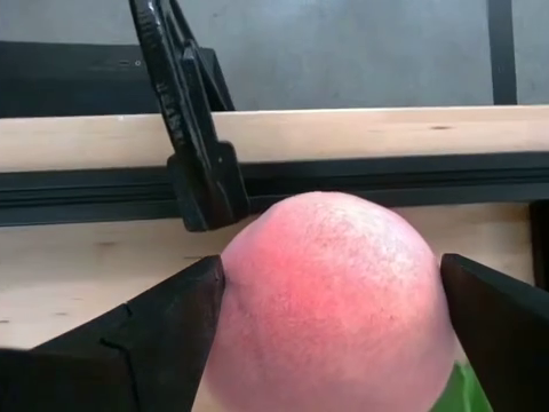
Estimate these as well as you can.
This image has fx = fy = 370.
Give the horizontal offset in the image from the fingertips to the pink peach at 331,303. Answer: Left: 0.003 m.
